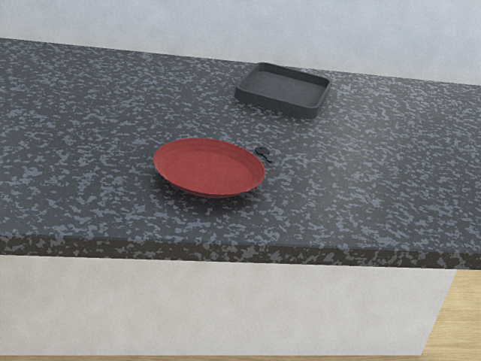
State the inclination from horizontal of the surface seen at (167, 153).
41°.
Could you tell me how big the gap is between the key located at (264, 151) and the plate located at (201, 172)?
0.034 m.
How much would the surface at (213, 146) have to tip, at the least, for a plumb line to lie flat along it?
47°.
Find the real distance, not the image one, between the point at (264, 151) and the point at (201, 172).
0.126 m.
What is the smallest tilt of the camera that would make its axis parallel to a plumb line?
60°.
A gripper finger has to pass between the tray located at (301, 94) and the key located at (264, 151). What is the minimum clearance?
0.153 m.
